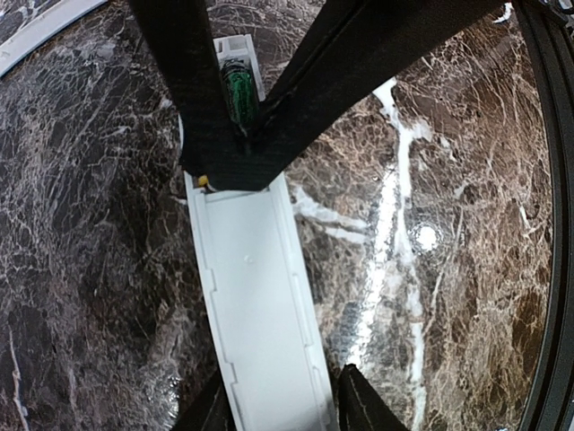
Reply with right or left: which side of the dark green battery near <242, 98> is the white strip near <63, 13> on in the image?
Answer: left
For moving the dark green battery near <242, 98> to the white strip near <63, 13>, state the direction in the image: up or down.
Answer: up
